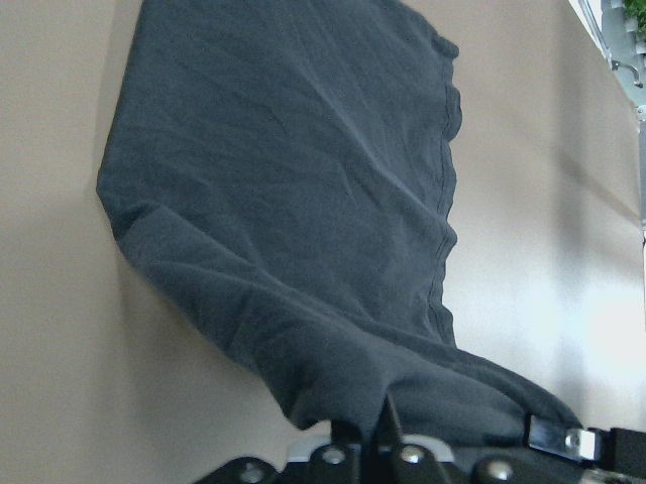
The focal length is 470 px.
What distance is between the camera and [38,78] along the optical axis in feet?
0.721

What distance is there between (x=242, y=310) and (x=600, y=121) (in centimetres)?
104.6

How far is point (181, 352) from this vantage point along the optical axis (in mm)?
247

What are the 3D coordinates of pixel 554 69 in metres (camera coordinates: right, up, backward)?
(0.398, 0.303, -0.807)

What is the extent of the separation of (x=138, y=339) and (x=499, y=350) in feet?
1.382

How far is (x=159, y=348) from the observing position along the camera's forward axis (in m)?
0.239

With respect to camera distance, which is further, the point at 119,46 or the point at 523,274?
the point at 523,274

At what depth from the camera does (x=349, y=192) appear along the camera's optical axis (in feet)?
1.201

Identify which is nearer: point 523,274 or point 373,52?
point 373,52

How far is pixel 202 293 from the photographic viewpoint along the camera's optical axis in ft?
0.660

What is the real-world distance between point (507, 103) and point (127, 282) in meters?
0.575

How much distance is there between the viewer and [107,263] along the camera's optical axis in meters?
0.227

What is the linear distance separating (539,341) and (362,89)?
41.1 cm

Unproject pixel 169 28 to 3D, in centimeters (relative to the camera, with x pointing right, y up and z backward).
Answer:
(-9.4, 13.1, -28.5)

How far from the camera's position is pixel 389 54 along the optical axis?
1.486 feet

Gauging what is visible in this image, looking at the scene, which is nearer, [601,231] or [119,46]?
[119,46]

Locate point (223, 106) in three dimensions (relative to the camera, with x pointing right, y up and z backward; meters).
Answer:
(-0.065, 0.090, -0.304)

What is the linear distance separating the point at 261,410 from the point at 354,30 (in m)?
0.332

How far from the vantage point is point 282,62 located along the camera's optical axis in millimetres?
341

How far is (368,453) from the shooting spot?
0.124 meters

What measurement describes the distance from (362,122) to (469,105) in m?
0.216

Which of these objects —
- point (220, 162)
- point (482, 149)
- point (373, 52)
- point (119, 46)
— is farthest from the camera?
point (482, 149)

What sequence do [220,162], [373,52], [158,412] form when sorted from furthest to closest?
[373,52]
[220,162]
[158,412]
